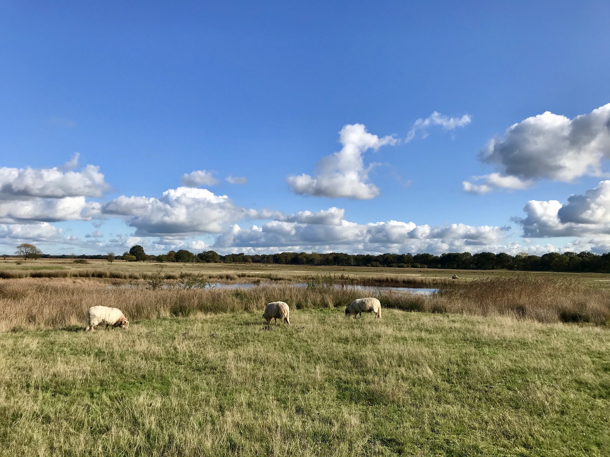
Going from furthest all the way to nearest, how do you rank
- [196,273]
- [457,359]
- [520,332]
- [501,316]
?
[196,273] > [501,316] > [520,332] > [457,359]

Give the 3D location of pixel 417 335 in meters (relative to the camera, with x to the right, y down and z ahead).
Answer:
(4.09, 3.89, 12.23)

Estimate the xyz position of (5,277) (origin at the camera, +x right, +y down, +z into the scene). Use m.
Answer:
(-35.29, 5.73, 39.62)

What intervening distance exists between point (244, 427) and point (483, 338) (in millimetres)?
9688

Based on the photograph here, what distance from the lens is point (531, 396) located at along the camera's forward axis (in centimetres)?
656

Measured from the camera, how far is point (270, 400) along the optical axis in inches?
251

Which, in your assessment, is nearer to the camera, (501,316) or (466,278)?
(501,316)

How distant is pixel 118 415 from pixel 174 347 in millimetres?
4659

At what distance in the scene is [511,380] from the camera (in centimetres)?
764

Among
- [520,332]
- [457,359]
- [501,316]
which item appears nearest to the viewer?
[457,359]

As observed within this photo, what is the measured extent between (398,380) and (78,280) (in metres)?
43.3

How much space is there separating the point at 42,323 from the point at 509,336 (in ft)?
60.6

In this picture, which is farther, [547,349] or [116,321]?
[116,321]

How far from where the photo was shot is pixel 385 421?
561 cm

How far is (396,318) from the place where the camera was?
16.2 meters

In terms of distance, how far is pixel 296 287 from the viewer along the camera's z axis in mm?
24234

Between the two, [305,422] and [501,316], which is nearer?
[305,422]

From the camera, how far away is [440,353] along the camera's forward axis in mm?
9594

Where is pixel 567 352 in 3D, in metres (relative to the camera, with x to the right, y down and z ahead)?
(7.82, 3.70, 10.01)

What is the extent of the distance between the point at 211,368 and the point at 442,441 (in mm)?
5565

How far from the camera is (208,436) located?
16.3ft

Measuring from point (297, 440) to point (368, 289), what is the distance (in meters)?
23.4

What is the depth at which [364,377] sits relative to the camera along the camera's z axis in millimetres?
7664
